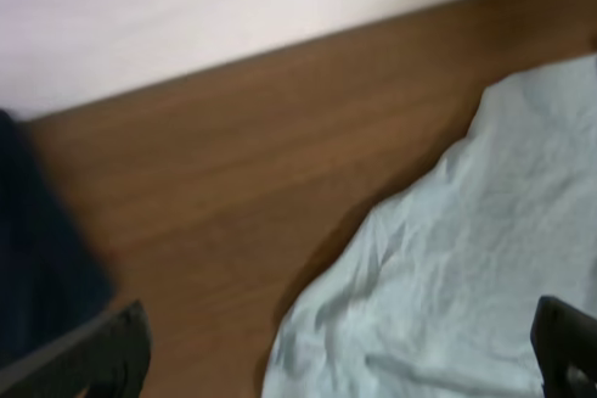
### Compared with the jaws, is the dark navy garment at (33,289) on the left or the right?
Left.

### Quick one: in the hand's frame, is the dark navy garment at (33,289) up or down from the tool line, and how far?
Down: 0.144 m.

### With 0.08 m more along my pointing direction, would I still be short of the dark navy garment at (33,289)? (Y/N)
Y

